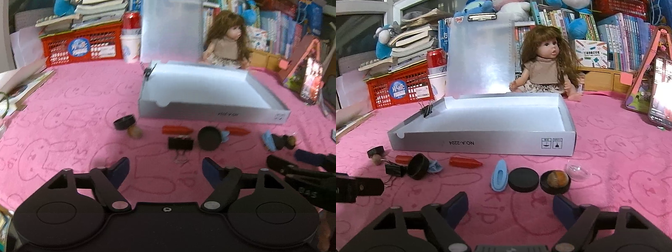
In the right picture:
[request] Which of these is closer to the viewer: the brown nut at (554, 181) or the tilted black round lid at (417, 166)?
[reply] brown nut
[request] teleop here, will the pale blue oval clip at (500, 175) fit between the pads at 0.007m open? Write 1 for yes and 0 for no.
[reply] 0
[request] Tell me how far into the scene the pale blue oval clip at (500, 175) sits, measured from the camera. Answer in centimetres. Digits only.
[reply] 19.6
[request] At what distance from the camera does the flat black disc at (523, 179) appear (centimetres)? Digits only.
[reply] 19.3
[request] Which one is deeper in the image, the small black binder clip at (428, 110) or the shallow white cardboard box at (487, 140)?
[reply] small black binder clip
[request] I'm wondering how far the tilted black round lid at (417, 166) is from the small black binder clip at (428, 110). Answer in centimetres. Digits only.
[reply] 22.1
